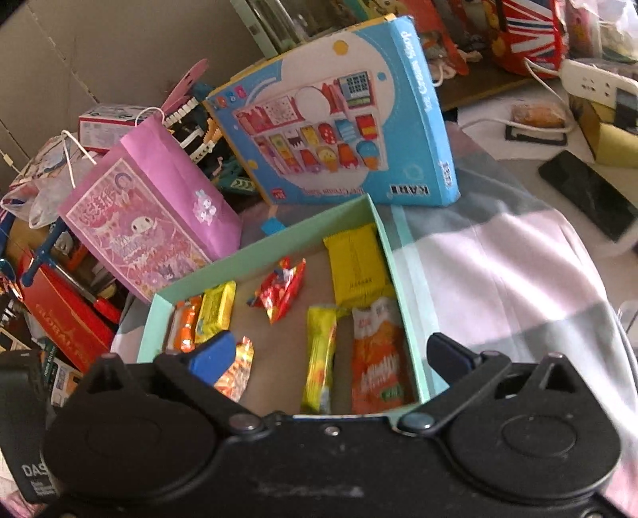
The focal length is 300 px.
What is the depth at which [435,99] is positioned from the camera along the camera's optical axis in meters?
0.262

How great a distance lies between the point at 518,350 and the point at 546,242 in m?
0.121

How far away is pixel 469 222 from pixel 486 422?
30.6 cm

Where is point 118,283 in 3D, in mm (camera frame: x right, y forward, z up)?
(-589, 675, -53)

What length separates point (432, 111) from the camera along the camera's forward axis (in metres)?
0.268

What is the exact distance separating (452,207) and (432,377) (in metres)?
0.210

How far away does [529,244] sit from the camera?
25.9 cm

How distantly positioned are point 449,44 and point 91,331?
122.5 centimetres

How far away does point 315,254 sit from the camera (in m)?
0.396

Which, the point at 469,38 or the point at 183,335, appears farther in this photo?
the point at 469,38

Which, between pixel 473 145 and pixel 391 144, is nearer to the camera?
pixel 391 144

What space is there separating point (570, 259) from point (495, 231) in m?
0.092

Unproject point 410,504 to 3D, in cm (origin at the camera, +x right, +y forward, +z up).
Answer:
(1.3, 3.5, -3.9)

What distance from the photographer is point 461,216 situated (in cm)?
32.6

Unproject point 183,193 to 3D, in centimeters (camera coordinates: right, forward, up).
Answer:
(-21.5, 38.9, 10.4)

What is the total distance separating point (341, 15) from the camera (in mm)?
534

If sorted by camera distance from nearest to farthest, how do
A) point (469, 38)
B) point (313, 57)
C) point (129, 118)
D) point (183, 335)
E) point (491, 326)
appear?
point (491, 326) < point (313, 57) < point (183, 335) < point (469, 38) < point (129, 118)

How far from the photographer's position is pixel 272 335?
13.72 inches

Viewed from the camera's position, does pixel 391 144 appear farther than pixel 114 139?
No

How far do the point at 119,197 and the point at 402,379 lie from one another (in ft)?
1.398

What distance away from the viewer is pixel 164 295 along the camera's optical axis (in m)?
0.446

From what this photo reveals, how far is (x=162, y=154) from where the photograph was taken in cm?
35.5

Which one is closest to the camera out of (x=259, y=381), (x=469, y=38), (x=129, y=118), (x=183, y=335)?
(x=259, y=381)
